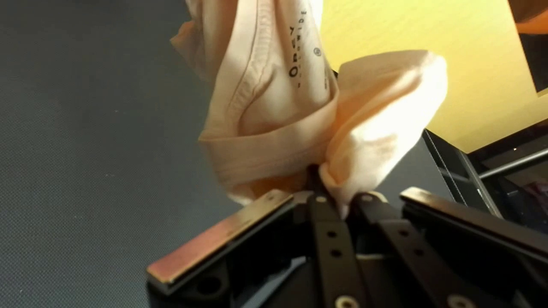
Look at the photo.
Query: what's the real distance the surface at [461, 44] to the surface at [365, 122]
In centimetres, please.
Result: Roughly 107.4 cm.
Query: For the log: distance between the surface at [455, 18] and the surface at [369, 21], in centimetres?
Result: Roughly 26.3 cm.
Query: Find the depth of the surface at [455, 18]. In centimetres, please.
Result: Roughly 89.2 cm.
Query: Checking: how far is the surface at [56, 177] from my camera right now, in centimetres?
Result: Roughly 29.7 cm.
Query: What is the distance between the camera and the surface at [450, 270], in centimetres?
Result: Roughly 8.0 cm.
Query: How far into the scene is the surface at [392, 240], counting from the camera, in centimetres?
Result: Roughly 9.4 cm.
